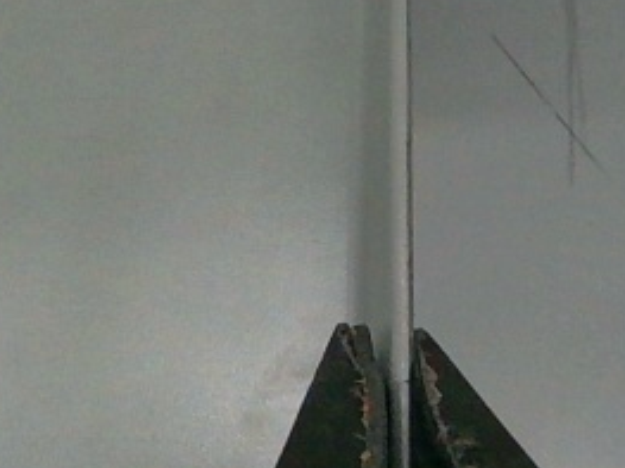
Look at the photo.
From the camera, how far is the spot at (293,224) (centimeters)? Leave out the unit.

11.6

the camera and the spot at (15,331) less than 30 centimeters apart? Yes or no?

yes

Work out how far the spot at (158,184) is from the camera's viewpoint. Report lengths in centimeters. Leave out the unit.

12.5

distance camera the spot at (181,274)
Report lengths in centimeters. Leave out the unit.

11.9

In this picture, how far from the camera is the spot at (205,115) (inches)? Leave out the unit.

5.0

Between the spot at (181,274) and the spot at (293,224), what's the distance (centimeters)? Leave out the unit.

1.5

